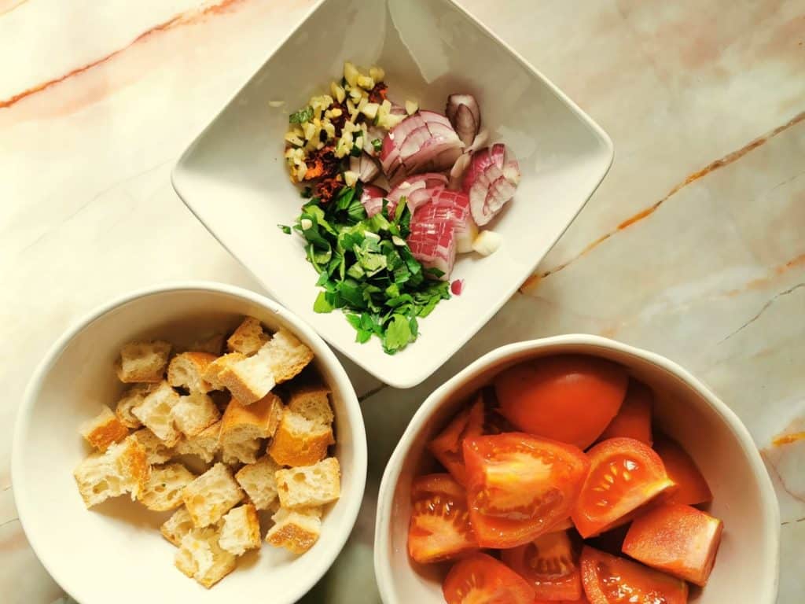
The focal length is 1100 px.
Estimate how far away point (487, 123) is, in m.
0.507
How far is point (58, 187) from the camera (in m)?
0.525
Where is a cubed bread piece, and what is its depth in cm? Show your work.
Pixel: (112, 473)
Endpoints: (78, 490), (145, 456)
Size in pixels = sqrt((145 - 78)^2 + (490 - 456)^2) = 75 px
Physical size: about 3.2 cm
Distance = focal length * physical size / size in pixels = 1100 * 3.2 / 75 = 46.9 cm
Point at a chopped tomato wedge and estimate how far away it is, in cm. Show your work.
Pixel: (562, 396)
Endpoints: (498, 398), (623, 396)
Size in pixels = sqrt((623 - 498)^2 + (398 - 396)^2) = 125 px
Physical size: about 5.0 cm
Distance = focal length * physical size / size in pixels = 1100 * 5.0 / 125 = 44.0 cm
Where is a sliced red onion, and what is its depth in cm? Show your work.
Pixel: (420, 146)
Endpoints: (380, 163), (454, 130)
Size in pixels = sqrt((454 - 380)^2 + (163 - 130)^2) = 81 px
Physical size: about 3.6 cm
Distance = focal length * physical size / size in pixels = 1100 * 3.6 / 81 = 48.9 cm
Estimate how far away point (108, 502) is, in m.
0.474
